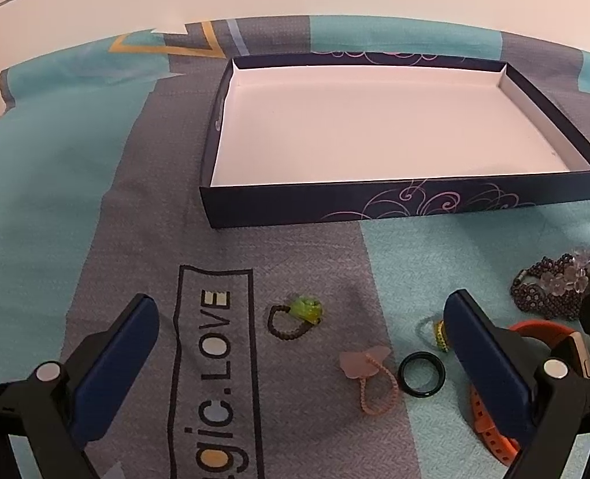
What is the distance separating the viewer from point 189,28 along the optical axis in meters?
0.340

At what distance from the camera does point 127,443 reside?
0.409 ft

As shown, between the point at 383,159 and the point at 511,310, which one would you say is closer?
the point at 511,310

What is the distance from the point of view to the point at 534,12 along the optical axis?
32.6cm

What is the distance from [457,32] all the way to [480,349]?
16.16 inches

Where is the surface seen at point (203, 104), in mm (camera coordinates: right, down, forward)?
(-83, -119, 294)

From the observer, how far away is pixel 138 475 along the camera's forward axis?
0.116 metres

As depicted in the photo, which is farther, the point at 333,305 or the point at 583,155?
the point at 583,155

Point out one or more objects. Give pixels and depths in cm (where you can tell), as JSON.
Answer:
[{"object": "cloth", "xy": [26, 227], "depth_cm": 20.3}, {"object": "green-stone ring", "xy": [297, 314]}, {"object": "plain dark ring", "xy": [423, 375]}]

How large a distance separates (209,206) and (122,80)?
29.3 centimetres

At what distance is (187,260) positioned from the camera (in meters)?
0.190

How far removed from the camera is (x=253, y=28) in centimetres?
34.3

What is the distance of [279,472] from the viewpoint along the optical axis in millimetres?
122

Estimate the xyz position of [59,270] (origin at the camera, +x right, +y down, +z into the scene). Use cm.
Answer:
(-14.3, 2.3, 18.3)

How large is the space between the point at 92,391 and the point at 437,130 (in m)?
0.284

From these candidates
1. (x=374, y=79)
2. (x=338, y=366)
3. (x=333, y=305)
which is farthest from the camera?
(x=374, y=79)

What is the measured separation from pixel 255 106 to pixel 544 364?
0.282m

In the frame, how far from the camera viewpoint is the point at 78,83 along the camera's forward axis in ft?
1.173
